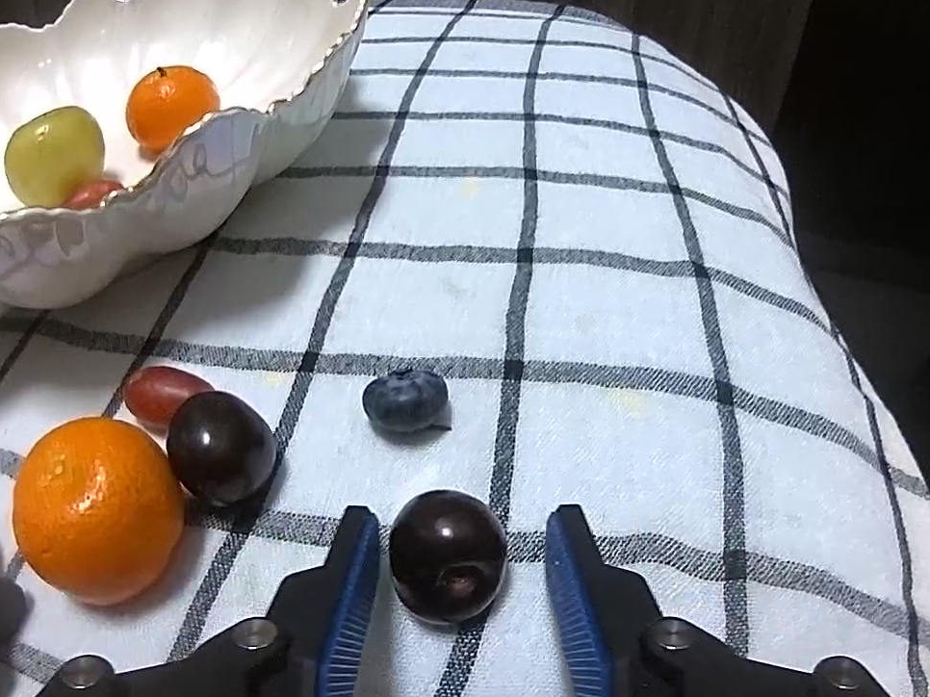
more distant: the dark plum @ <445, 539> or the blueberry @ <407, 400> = The blueberry
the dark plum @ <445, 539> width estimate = 0.023m
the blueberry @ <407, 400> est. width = 0.022m
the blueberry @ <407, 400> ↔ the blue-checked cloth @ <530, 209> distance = 0.106m
